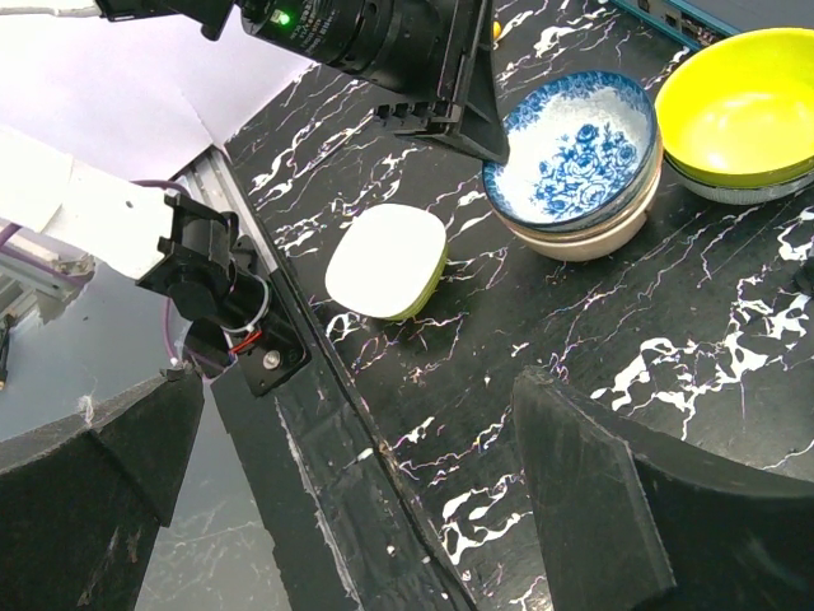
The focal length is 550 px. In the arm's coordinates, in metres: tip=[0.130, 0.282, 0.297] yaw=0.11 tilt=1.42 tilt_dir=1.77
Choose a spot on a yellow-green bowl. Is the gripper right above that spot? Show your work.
Yellow-green bowl: at (761, 102)
Going straight down, the gripper lands at: (568, 524)
Offset right in the image ≈ 0.186 m
Offset up in the image ≈ 0.254 m
Image right, in the arm's axes = (cos(yaw), sin(yaw)) = (cos(0.11), sin(0.11)) = (0.994, 0.110)
Image up, in the arm's axes = (-sin(yaw), cos(yaw)) = (-0.110, 0.994)
Move = offset right * image right + offset up * image up = 0.186 * (0.994, 0.110) + 0.254 * (-0.110, 0.994) = (0.157, 0.273) m
New position = tip + move = (0.130, 0.282) + (0.157, 0.273) = (0.287, 0.555) m
Length of the move = sqrt(0.157^2 + 0.273^2) = 0.315 m
Lined up (within 0.02 m)? 0.315 >= 0.02, so no
